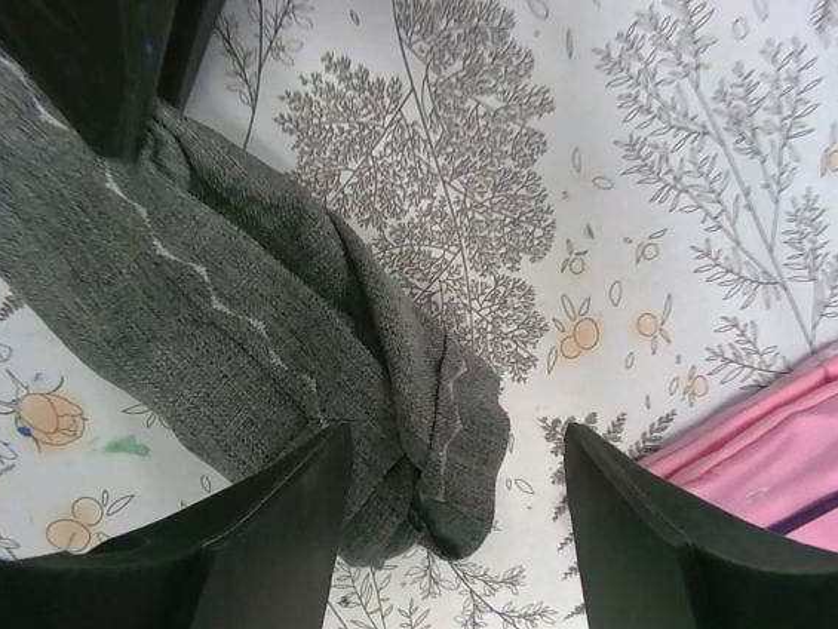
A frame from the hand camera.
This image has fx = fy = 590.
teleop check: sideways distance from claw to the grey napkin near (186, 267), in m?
0.075 m to the left
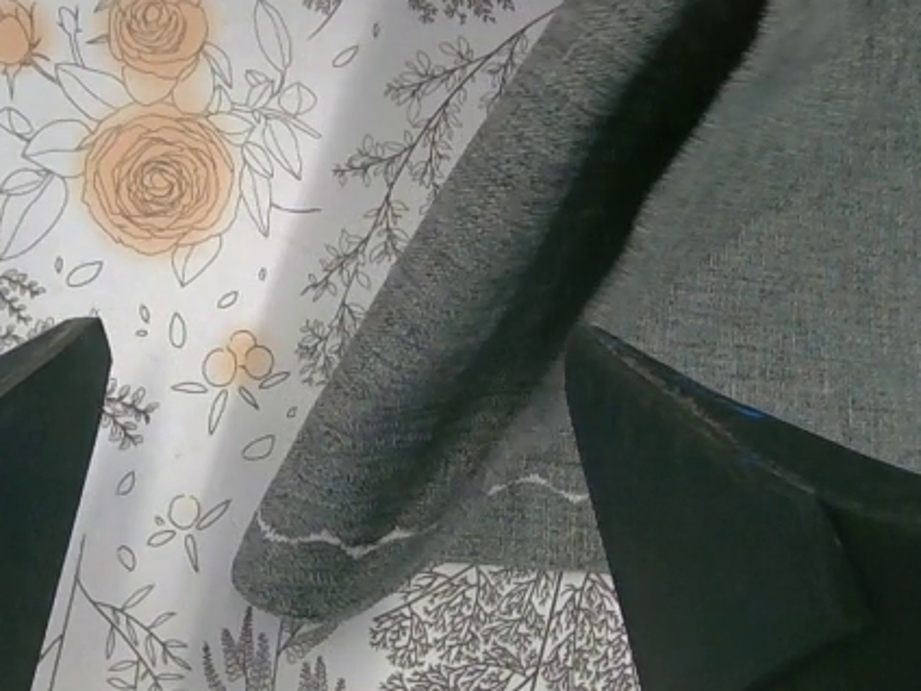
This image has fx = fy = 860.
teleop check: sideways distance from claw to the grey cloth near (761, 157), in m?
0.116 m to the right
